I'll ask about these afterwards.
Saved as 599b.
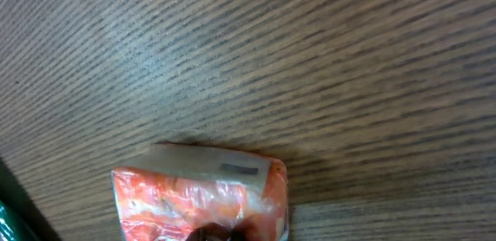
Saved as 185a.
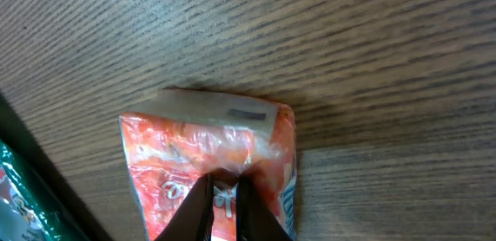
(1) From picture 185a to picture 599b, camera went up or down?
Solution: up
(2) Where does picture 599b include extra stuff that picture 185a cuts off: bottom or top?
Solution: top
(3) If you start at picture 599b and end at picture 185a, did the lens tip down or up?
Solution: down
